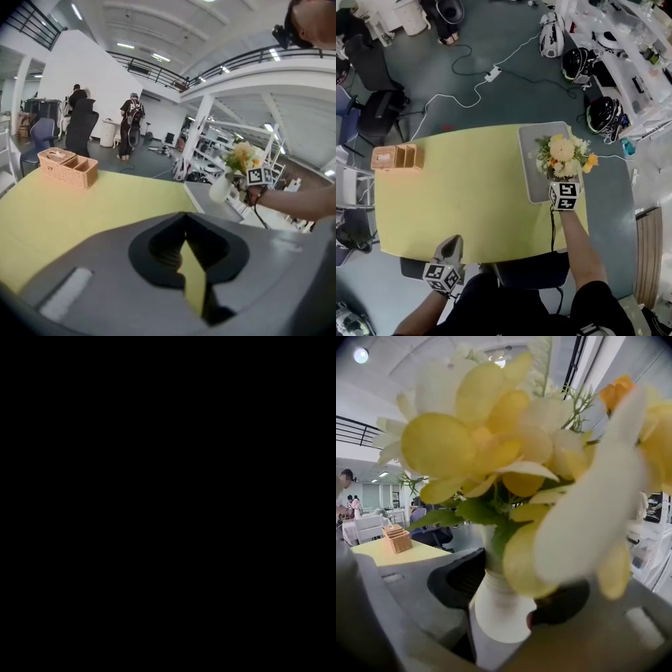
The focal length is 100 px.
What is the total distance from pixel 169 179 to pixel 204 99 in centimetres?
244.5

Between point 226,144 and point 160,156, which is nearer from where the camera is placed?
point 226,144

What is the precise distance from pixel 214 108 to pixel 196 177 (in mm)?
2999

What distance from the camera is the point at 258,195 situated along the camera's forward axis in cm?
25.7

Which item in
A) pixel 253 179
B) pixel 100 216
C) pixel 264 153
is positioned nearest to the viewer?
pixel 253 179

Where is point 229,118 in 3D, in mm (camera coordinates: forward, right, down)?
(3371, 2543, -2098)

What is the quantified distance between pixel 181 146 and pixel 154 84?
10.351ft

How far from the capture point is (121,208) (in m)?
0.379

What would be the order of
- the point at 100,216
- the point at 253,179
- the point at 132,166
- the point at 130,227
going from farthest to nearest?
1. the point at 132,166
2. the point at 100,216
3. the point at 253,179
4. the point at 130,227

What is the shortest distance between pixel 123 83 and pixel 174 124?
3355mm

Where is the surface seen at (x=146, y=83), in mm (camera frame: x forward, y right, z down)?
(3288, -973, -3384)

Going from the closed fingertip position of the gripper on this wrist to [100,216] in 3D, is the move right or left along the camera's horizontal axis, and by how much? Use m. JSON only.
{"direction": "left", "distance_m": 0.274}

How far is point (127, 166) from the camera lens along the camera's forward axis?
2180 millimetres

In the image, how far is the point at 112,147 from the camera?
2846mm

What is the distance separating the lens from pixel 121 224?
31.6 cm

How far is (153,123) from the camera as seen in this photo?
4.804 metres

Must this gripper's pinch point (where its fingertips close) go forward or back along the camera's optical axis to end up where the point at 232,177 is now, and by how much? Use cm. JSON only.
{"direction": "forward", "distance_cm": 27.0}

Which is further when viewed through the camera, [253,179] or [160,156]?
[160,156]

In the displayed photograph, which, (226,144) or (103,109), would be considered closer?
(226,144)

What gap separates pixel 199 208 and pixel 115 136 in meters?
3.045

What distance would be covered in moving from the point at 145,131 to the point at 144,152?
84.71 inches

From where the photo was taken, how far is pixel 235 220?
0.438 metres

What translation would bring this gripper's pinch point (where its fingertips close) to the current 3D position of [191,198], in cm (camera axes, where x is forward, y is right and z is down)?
(44.6, 10.8, 12.6)

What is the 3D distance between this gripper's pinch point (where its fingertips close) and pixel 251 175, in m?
0.325

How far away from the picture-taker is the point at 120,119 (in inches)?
103.60

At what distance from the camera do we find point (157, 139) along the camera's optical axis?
5223mm

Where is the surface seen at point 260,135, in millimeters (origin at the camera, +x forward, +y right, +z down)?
(1238, 1592, -585)
